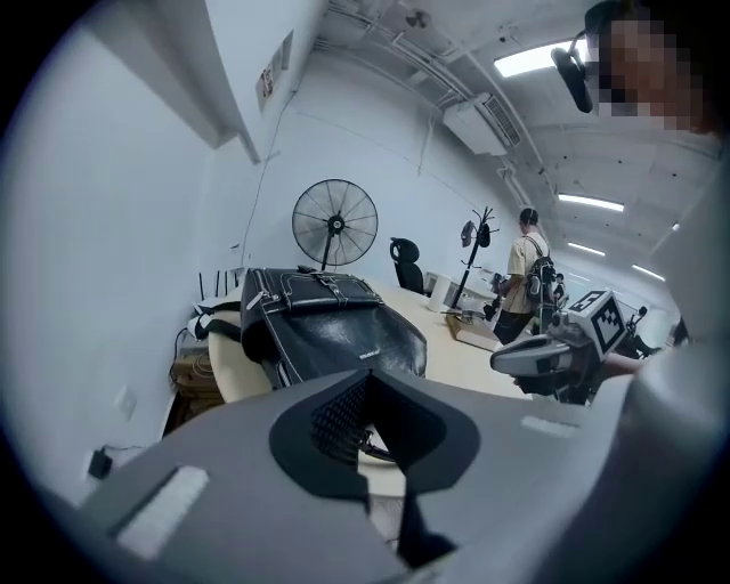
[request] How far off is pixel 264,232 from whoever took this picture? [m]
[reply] 1.37 meters
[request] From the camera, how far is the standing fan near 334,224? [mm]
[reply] 1458 millimeters
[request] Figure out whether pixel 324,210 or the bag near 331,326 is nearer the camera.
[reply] the bag near 331,326
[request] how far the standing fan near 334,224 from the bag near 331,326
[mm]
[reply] 1380 millimeters
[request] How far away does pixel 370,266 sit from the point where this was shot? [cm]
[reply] 202 centimeters
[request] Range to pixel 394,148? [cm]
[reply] 165 centimeters
